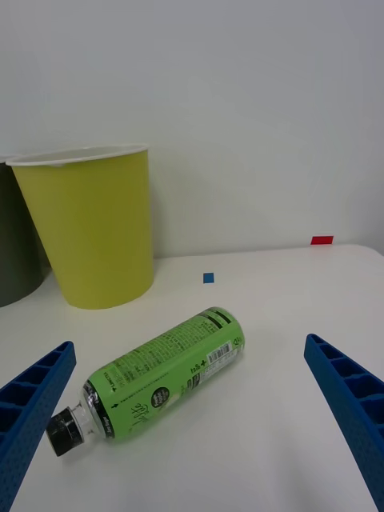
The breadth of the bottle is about 6.2 centimeters.
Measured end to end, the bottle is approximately 20.7 centimeters.
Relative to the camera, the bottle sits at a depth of 28.8 centimeters.
